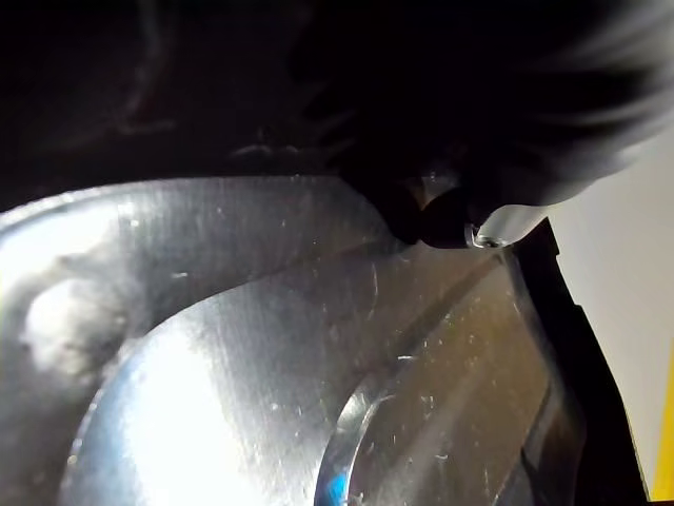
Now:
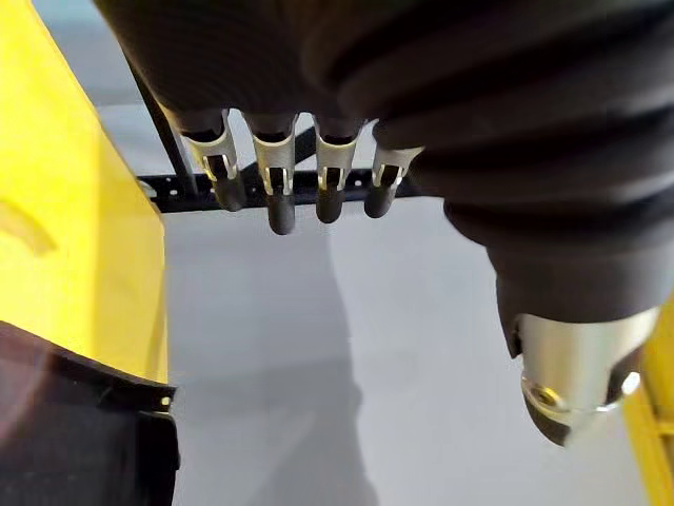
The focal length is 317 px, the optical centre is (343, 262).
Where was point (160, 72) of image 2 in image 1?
on the gripper
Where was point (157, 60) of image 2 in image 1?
on the gripper
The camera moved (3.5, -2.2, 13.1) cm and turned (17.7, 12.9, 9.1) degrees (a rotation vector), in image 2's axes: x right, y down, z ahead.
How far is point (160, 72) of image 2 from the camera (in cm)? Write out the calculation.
In image 1: it moves with the camera, so can't triangulate
Depth ≈ 6.7 cm
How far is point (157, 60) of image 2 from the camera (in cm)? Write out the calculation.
In image 1: it moves with the camera, so can't triangulate
Depth ≈ 6.4 cm
